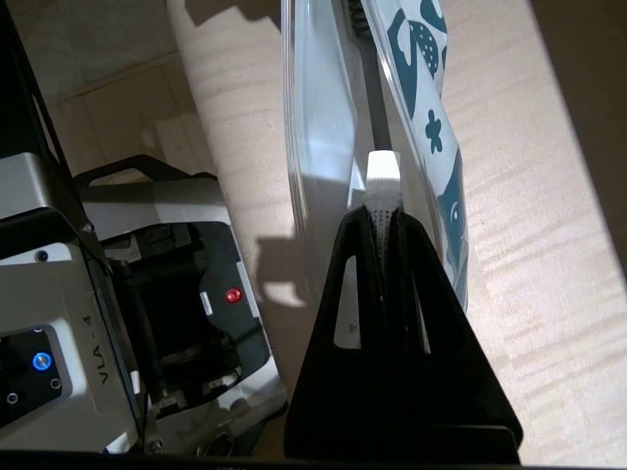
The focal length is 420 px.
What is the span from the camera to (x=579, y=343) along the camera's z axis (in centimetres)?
22.9

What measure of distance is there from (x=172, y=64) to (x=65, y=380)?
93.6 centimetres

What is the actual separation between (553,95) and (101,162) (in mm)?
1103

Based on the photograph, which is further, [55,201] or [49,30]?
[49,30]

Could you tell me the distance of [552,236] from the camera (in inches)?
9.17

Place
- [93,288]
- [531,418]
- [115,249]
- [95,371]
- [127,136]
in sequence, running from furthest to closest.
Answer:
[127,136]
[115,249]
[93,288]
[95,371]
[531,418]

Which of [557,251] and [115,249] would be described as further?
[115,249]

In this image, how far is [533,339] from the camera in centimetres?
23.0

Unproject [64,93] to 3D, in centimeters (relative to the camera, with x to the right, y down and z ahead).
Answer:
(-64.1, -36.8, 112.6)

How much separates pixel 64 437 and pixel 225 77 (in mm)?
274

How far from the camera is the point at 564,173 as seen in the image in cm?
23.4

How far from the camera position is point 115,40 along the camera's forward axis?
44.09 inches

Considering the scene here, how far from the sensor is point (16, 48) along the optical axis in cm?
41.9

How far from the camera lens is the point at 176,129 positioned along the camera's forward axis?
3.549 feet

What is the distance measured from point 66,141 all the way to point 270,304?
109.7 cm

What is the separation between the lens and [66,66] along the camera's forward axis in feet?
3.71

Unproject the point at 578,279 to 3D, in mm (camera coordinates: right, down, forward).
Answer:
(154, 25, 231)

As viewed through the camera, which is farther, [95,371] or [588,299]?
[95,371]

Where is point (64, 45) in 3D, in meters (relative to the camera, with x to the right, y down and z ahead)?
(-0.649, -0.496, 1.135)

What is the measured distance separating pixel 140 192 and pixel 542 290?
0.74 m

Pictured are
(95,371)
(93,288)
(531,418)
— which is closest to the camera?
(531,418)

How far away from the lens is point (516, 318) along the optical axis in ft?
0.76

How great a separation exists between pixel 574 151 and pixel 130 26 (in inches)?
46.89
